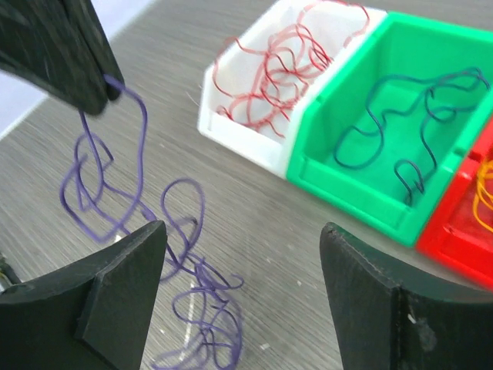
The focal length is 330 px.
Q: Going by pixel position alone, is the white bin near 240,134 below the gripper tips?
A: No
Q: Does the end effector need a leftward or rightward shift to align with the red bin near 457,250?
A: Right
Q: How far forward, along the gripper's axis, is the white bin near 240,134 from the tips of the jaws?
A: 0.174m
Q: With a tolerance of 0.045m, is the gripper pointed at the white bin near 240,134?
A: No
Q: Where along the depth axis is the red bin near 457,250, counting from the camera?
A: 0.228m
